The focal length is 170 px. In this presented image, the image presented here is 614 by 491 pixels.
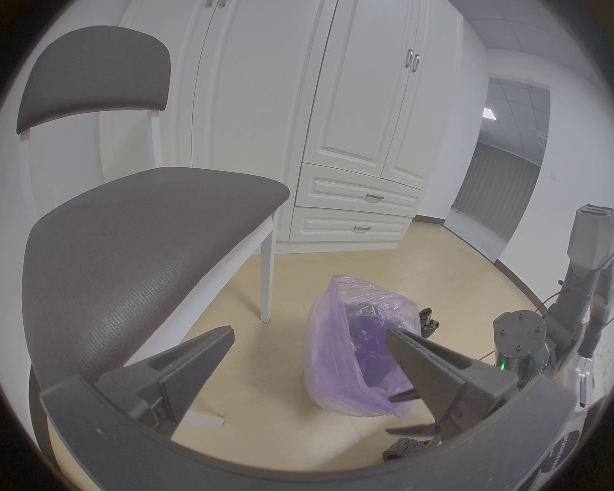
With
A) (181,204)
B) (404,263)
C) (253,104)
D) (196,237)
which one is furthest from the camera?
(404,263)

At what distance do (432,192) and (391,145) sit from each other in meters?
1.539

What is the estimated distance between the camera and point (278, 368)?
40.2 cm

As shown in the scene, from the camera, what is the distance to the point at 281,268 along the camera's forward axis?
759 millimetres

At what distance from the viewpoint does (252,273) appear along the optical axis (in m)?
0.700

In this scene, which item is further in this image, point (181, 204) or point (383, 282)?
point (383, 282)

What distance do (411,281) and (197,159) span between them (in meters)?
1.149

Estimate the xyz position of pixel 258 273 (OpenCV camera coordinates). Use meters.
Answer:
(-0.208, 0.119, 0.707)

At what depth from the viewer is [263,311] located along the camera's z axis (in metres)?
0.485

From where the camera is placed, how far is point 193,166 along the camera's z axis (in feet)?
1.597

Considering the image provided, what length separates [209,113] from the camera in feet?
1.333

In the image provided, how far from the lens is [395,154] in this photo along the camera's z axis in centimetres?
69.1

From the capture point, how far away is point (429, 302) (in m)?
0.716

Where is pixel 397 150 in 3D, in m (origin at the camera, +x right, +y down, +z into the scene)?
(0.433, -0.456, 0.681)

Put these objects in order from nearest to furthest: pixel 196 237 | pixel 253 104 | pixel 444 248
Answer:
1. pixel 196 237
2. pixel 253 104
3. pixel 444 248

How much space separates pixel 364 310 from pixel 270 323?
326mm

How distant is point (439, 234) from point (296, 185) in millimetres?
1912

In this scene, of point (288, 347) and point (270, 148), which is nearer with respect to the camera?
point (288, 347)

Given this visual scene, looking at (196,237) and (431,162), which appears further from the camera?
(431,162)

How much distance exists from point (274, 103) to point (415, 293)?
103.3cm

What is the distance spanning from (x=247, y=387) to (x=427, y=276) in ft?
3.558

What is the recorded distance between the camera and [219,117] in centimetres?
42.7

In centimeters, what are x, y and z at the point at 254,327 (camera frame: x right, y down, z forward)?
(-16.8, 26.4, 49.4)
